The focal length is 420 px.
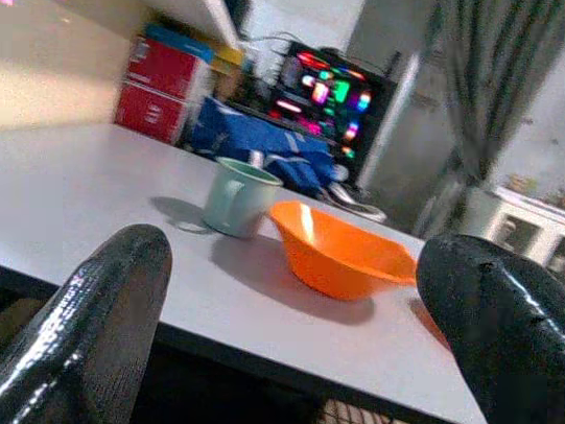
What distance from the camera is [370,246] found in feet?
1.811

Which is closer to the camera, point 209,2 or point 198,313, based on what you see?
point 198,313

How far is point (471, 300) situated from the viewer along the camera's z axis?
0.082 m

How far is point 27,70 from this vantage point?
1.955 ft

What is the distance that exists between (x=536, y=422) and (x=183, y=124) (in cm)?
101.0

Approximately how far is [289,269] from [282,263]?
1.4 cm

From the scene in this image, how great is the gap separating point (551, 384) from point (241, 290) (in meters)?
0.346

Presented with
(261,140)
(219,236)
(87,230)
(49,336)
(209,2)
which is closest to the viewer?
(49,336)

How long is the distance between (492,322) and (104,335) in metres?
0.065

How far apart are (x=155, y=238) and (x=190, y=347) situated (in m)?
0.234

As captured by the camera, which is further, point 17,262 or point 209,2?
point 209,2

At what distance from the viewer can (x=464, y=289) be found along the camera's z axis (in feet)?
0.278

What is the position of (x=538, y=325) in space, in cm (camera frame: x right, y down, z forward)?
(3.9, 1.7, 6.6)

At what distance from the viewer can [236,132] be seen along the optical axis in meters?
0.964

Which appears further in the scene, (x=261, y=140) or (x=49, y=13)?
(x=261, y=140)

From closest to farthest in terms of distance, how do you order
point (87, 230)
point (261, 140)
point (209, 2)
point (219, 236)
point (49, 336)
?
1. point (49, 336)
2. point (87, 230)
3. point (219, 236)
4. point (209, 2)
5. point (261, 140)

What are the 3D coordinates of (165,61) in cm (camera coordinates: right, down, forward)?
(-26.9, -34.6, 95.8)

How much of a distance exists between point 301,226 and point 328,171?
55.1cm

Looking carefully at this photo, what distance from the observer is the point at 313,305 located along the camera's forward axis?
1.401 feet

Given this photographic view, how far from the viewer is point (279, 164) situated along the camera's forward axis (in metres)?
0.996

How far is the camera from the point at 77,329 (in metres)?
0.058

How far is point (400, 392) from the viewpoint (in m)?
0.331

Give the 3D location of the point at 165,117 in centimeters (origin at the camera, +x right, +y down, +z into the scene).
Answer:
(-27.6, -22.3, 98.4)
